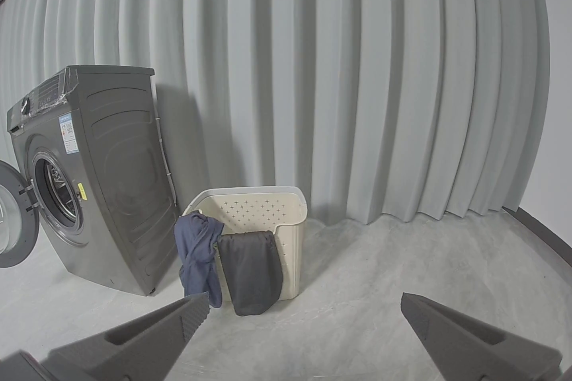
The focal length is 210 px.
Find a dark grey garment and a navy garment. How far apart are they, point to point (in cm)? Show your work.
Dark grey garment: at (250, 259), depth ≈ 54.0 cm
Navy garment: at (197, 233), depth ≈ 50.6 cm
Difference across the image ≈ 15.3 cm
Depth difference = 54.0 - 50.6 = 3.4 cm
Total distance = √(difference across the image² + depth difference²) = √(15.3² + 3.4²) = 15.7 cm
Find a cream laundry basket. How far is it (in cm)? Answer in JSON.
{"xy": [276, 210], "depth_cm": 79.9}
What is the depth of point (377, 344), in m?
0.534
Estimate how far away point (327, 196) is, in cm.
105.5
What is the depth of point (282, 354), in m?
0.520
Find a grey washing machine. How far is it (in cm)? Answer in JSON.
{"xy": [117, 191], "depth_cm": 54.1}
